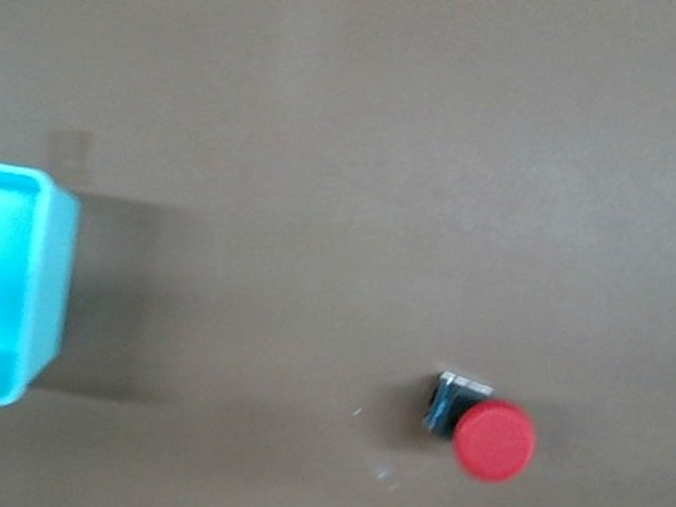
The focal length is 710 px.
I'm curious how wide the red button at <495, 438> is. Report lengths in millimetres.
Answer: Around 41 millimetres, I'd say.
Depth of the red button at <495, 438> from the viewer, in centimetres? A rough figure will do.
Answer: Somewhere near 34 centimetres.
